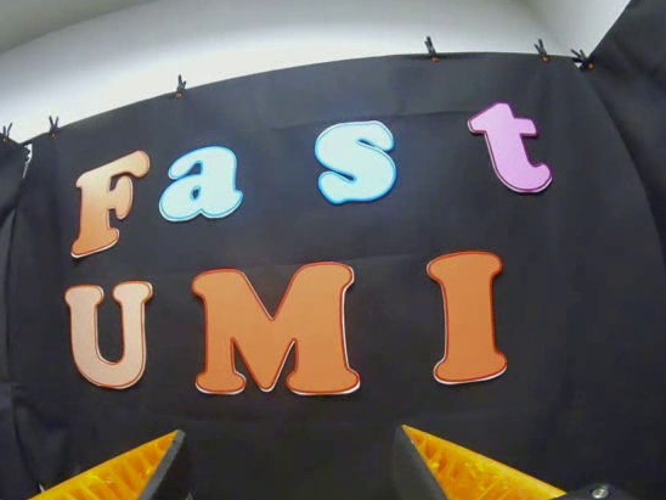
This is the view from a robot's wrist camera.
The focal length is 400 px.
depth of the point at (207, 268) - 35.4 inches
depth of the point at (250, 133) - 40.1 inches
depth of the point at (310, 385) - 30.0 inches
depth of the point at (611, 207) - 31.1 inches
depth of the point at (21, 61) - 60.1 inches
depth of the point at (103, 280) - 37.5 inches
